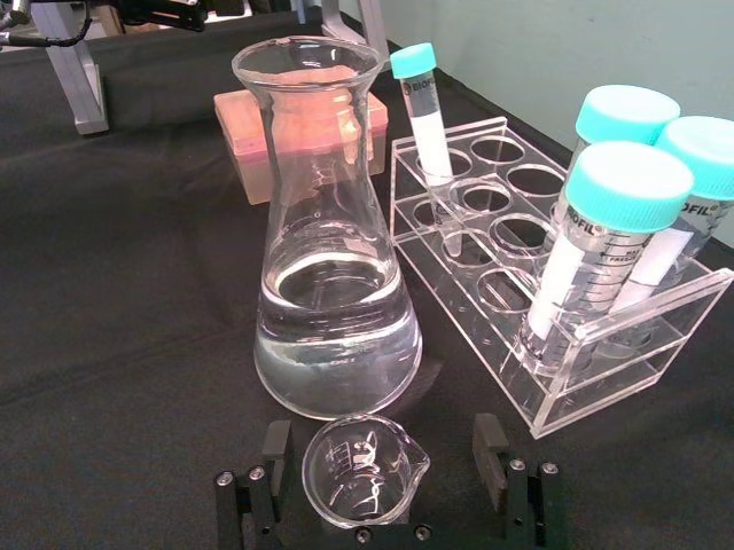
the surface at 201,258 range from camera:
0.30 metres
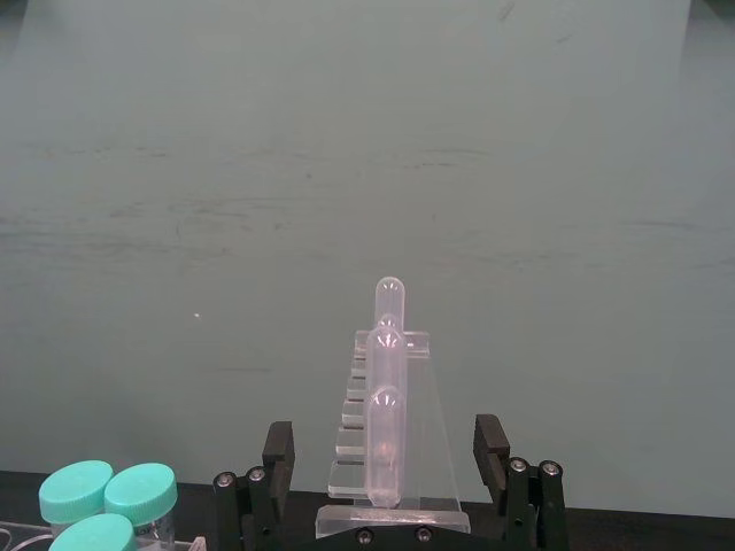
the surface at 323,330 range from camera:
0.66 metres
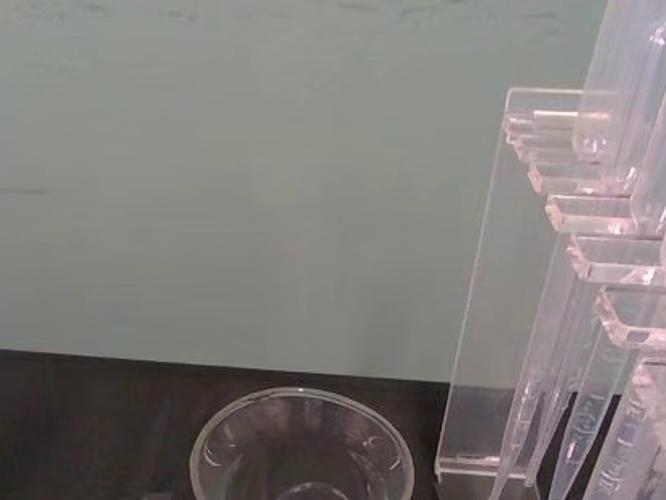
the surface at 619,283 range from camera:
0.14 metres
